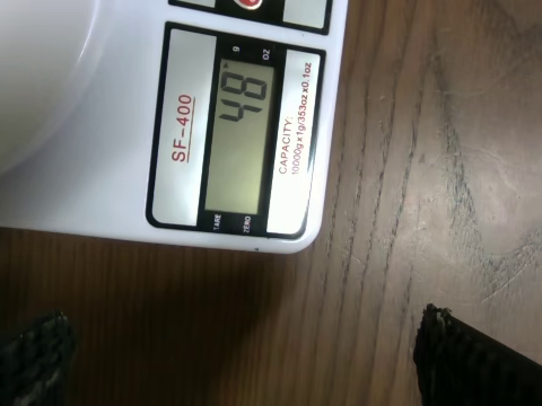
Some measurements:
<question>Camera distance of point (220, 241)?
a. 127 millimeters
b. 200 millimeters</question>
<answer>a</answer>
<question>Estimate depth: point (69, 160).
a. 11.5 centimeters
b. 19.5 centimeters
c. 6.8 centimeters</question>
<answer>a</answer>
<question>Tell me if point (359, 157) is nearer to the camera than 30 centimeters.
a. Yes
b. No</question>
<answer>a</answer>
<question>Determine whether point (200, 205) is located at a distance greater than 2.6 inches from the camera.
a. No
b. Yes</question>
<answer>b</answer>
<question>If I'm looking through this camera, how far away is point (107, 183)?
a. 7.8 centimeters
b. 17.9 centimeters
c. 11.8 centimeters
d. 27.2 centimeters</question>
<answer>c</answer>
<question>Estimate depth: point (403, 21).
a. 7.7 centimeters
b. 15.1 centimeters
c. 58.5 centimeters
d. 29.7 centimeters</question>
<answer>b</answer>
